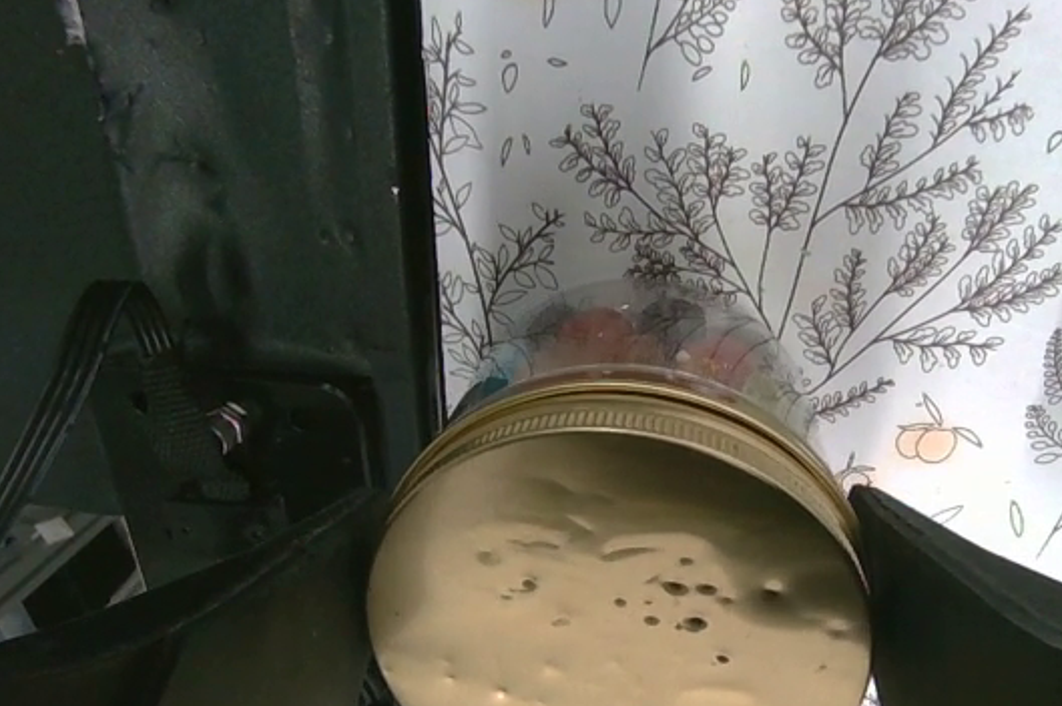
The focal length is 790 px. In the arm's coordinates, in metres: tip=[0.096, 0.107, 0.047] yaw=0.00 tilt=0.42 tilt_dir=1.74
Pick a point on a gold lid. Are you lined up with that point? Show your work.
Gold lid: at (617, 606)
Where the gripper would land: (619, 505)
Offset right in the picture ≈ 0.003 m
Offset up in the picture ≈ 0.006 m (measured parallel to the ground, though from here the point appears below the landing spot)
Picture right, in the arm's axes = (cos(yaw), sin(yaw)) = (cos(0.00), sin(0.00)) = (1.000, 0.000)
Picture up, in the arm's axes = (-sin(yaw), cos(yaw)) = (0.000, 1.000)
Move = offset right × picture right + offset up × picture up = 0.003 × (1.000, 0.000) + 0.006 × (0.000, 1.000) = (0.003, 0.006) m
Goal = tip + move = (0.096, 0.107) + (0.003, 0.006) = (0.099, 0.113) m
Distance to move = √(0.003² + 0.006²) = 0.007 m
Lined up (within 0.02 m)? 0.007 < 0.02, so yes
